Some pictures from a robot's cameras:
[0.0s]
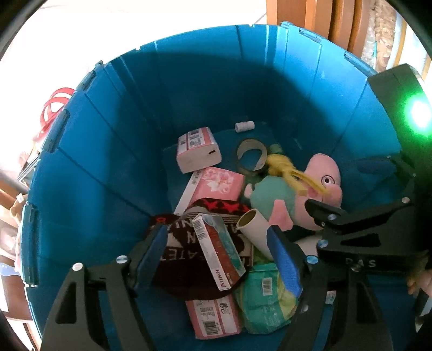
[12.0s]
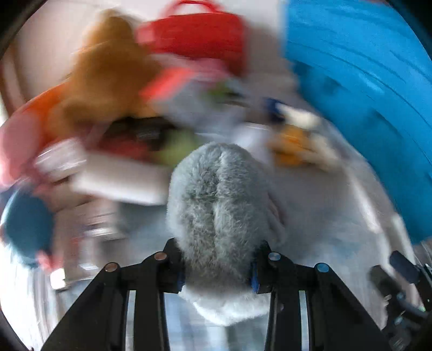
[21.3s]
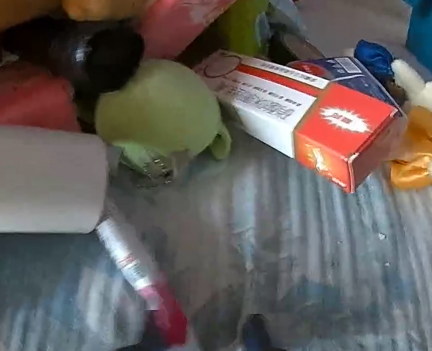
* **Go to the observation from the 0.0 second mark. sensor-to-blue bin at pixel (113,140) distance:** 7.7 inches
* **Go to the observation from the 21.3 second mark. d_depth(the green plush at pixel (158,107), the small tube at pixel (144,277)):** 1.7 inches
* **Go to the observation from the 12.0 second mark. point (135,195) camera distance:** 5.8 inches
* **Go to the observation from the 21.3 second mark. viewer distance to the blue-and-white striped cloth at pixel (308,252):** 5.6 inches
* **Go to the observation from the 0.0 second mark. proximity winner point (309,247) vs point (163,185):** point (309,247)
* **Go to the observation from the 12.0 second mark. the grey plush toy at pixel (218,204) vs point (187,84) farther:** point (187,84)
